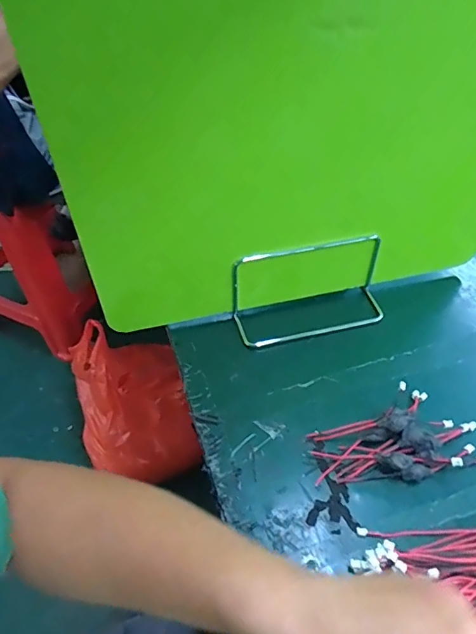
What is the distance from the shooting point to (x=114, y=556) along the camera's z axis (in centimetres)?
26.0

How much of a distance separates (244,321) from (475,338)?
231mm

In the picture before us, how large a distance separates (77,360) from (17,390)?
31.4 cm

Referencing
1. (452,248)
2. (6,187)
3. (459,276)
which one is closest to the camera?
(452,248)

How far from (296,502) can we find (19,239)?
936 mm

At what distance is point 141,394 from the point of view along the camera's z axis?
0.921m

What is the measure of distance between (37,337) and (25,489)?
1101 millimetres

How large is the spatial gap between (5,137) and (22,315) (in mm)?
443

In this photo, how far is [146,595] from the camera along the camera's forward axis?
26.5 cm

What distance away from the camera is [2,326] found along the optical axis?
1.346 meters

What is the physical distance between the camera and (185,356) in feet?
1.538

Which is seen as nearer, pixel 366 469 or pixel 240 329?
pixel 366 469

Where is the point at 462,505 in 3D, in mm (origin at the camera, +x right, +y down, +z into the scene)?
(174, 146, 375)

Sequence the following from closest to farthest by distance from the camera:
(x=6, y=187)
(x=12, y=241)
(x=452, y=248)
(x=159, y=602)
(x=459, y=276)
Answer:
1. (x=159, y=602)
2. (x=452, y=248)
3. (x=459, y=276)
4. (x=12, y=241)
5. (x=6, y=187)

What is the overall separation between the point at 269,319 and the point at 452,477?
0.216 metres

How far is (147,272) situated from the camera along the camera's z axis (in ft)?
1.622

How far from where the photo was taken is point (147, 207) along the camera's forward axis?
42.3 cm

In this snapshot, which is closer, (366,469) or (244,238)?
(366,469)

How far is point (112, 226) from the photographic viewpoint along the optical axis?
0.425m

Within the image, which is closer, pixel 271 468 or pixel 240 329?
pixel 271 468

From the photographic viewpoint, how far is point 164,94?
31.2 cm

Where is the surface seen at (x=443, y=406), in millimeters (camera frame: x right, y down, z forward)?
(180, 79, 426)

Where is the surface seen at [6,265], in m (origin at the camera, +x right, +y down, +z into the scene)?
(-0.666, -0.148, 1.393)
